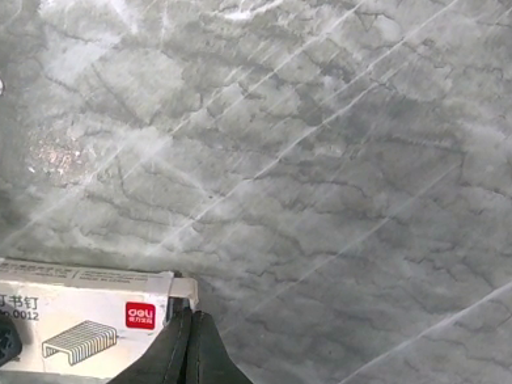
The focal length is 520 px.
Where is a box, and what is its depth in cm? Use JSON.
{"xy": [85, 321], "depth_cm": 14.8}
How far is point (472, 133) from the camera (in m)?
0.14
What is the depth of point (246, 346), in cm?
16.8
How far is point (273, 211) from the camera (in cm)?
15.1
